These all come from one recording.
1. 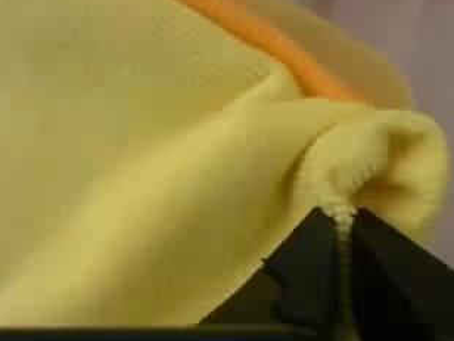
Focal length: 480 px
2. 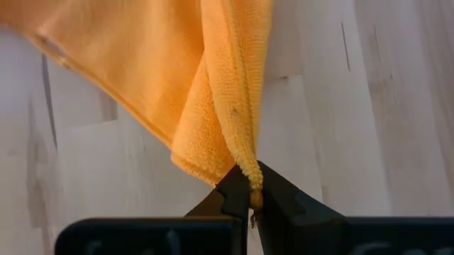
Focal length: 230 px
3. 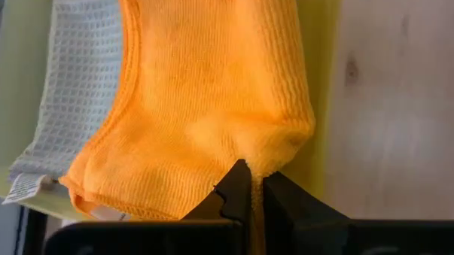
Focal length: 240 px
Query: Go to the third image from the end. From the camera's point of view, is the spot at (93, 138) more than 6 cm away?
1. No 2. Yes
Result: 2
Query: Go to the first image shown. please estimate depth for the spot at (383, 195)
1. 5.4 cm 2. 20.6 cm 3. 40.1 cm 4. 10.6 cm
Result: 4
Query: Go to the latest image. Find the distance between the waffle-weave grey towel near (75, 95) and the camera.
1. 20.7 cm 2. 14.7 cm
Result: 1
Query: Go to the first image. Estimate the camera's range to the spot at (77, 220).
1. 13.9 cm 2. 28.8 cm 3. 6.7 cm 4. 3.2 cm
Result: 1
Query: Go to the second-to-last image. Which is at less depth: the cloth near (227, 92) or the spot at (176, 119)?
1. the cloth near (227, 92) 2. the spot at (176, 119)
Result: 1
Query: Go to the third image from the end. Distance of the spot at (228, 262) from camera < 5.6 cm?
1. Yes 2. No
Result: 2
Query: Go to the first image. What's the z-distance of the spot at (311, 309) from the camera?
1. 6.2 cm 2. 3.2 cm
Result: 1
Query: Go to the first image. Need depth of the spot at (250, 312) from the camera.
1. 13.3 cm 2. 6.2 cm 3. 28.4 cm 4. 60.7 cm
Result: 2
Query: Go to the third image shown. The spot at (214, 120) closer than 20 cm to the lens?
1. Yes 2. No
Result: 1
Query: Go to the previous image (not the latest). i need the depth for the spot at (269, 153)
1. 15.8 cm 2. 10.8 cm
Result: 1
